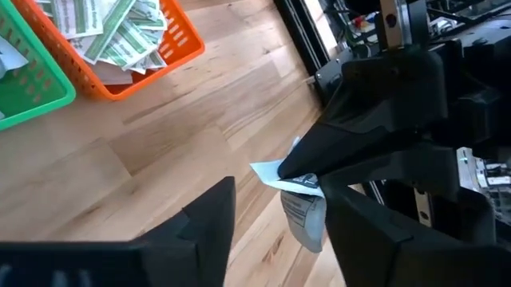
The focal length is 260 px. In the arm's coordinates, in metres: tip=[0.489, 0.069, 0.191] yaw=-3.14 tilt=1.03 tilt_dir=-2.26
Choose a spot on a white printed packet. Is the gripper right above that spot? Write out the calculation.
White printed packet: pixel (304, 214)
Where the gripper would land: (281, 190)
Error right in the image ≈ 0.009 m
Error up in the image ≈ -0.009 m
Image right, in the arm's axes = (cos(yaw), sin(yaw)) = (cos(-3.14), sin(-3.14)) = (-1.000, -0.002)
Image up, in the arm's axes = (-sin(yaw), cos(yaw)) = (0.002, -1.000)
Move = error right × image right + error up × image up = 0.009 × (-1.000, -0.002) + (-0.009) × (0.002, -1.000) = (-0.009, 0.009) m
New position = tip + move = (0.489, 0.069) + (-0.009, 0.009) = (0.480, 0.078) m
Distance to move = √((-0.009)² + 0.009²) = 0.013 m
Lined up (within 0.02 m)? 0.013 < 0.02, so yes
